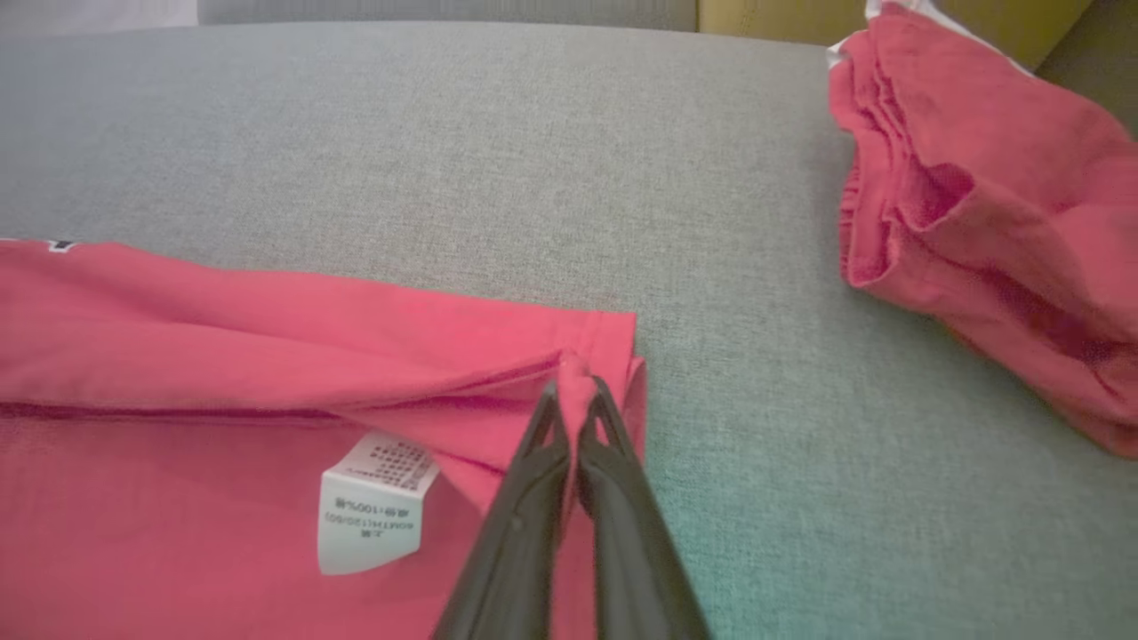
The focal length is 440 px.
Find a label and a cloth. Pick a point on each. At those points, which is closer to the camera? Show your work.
Label: at (373, 487), depth ≈ 10.7 cm
Cloth: at (199, 380), depth ≈ 13.0 cm
Comparison: 10.7 < 13.0
Answer: label
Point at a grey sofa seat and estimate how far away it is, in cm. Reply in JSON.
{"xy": [535, 163], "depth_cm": 20.6}
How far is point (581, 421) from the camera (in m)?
0.084
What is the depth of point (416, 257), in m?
0.178
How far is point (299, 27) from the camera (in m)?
0.291
